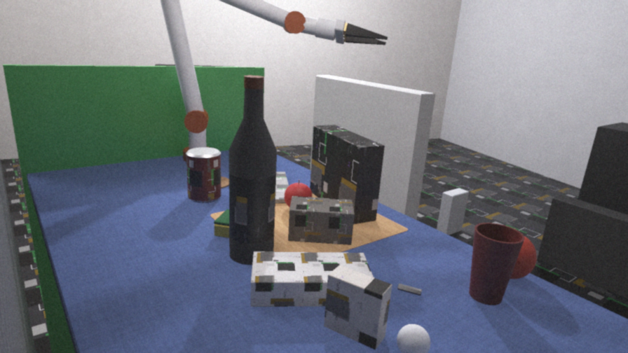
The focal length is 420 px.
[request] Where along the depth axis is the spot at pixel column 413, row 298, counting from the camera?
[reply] 63.1 cm
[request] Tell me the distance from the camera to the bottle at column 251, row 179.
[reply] 64.4 cm
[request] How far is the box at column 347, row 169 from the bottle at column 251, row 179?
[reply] 27.5 cm
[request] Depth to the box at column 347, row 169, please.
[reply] 86.4 cm
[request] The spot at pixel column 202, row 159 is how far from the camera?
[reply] 89.4 cm
